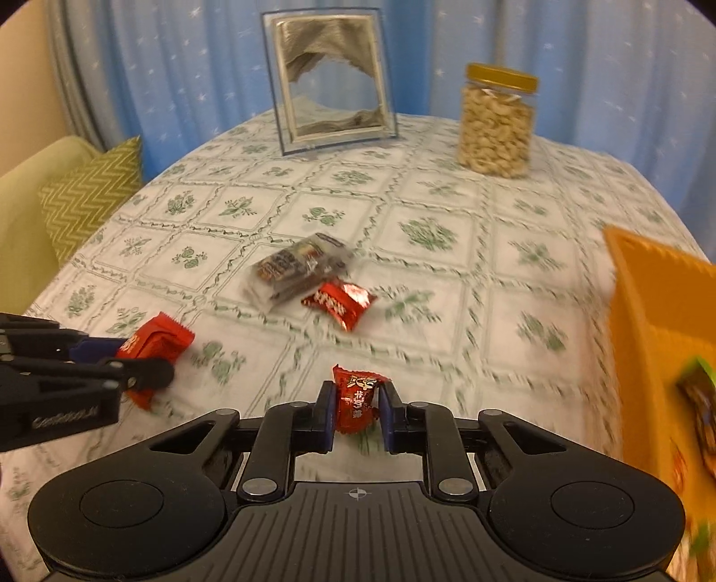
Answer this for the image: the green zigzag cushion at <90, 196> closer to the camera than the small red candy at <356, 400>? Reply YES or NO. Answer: NO
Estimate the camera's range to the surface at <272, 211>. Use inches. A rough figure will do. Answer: Somewhere near 13 in.
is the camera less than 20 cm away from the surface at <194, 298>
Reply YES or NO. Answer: NO
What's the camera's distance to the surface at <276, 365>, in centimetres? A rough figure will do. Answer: Roughly 20 cm from the viewpoint.
